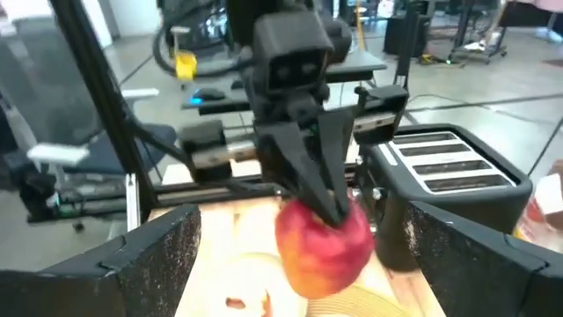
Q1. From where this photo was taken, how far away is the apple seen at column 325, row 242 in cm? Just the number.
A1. 18.8

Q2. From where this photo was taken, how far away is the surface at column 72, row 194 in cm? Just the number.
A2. 71.6

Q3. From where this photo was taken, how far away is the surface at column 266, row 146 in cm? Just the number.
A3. 20.8

